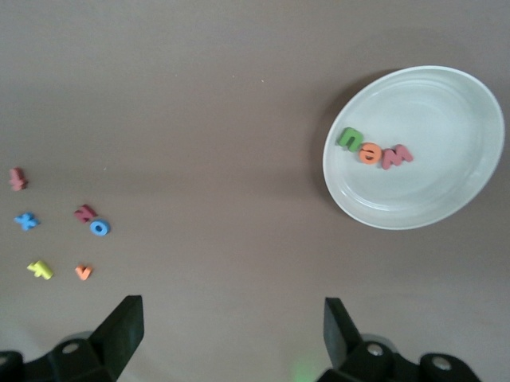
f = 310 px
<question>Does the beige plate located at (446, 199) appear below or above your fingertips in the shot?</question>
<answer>above</answer>
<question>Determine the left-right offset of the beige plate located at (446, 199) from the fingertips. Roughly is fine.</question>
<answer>25 centimetres to the right</answer>
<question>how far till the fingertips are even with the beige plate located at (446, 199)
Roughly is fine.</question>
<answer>about 22 centimetres</answer>
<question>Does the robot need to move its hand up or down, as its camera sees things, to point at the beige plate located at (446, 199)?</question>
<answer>up</answer>
